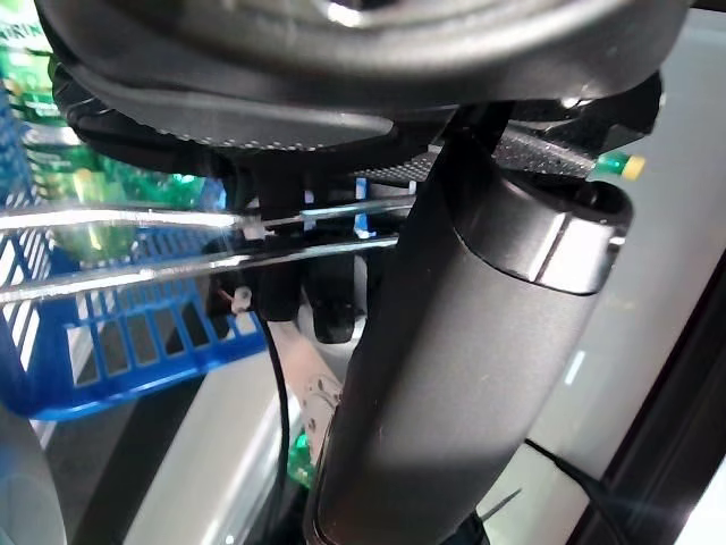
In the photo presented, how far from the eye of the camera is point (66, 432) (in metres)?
0.73

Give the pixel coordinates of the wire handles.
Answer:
(138, 217)
